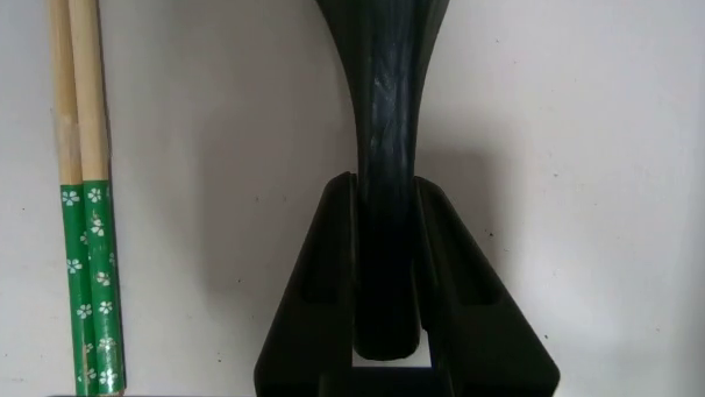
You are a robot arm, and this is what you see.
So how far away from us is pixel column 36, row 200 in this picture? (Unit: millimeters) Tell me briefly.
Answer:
Pixel column 36, row 200 has a depth from the camera of 137 mm.
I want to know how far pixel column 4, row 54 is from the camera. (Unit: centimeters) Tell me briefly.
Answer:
From the lens, pixel column 4, row 54 is about 13.3 cm away.
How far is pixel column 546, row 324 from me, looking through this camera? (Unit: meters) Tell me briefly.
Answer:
Looking through the camera, pixel column 546, row 324 is about 0.144 m away.
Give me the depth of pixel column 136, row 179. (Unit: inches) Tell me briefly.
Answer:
Along the camera's viewing axis, pixel column 136, row 179 is 5.5 in out.
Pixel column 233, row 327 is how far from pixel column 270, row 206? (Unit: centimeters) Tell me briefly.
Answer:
A string stretched from pixel column 270, row 206 to pixel column 233, row 327 would measure 4.7 cm.
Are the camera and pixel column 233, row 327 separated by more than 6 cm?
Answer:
yes
